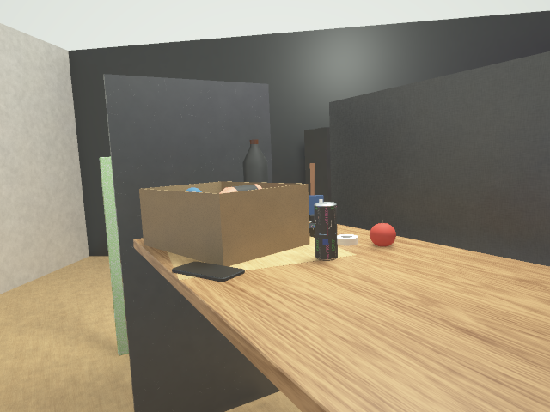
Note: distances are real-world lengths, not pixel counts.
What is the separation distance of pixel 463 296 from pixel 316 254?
0.35m

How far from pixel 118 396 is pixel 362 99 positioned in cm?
179.8

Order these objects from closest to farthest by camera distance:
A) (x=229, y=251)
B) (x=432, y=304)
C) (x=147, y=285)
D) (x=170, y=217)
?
(x=432, y=304)
(x=229, y=251)
(x=170, y=217)
(x=147, y=285)

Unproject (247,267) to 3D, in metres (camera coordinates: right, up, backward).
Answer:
(-0.061, -0.140, -0.897)

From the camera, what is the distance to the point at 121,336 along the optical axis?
7.743ft

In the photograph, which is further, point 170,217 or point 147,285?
point 147,285

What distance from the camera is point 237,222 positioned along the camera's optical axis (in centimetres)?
92.4

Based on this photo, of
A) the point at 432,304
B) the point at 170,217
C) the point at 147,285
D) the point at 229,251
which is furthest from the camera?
the point at 147,285

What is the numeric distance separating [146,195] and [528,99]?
1.03 m

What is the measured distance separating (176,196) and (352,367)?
690 millimetres

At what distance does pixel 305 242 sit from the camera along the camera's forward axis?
1095 millimetres

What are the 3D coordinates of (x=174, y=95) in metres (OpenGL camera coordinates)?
(-0.398, 0.439, -1.570)

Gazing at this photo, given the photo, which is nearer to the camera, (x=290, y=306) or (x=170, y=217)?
(x=290, y=306)

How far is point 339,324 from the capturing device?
22.63 inches

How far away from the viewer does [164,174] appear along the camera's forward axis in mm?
1577

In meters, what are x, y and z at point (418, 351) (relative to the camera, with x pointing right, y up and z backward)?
(0.178, -0.180, -0.489)

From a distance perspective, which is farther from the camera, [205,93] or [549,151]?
[205,93]

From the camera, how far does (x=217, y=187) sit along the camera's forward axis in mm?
1361

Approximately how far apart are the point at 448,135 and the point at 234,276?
2.533ft

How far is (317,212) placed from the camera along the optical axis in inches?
36.04

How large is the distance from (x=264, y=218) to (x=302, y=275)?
0.22m

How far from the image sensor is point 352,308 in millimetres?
633

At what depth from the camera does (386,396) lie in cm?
40.2
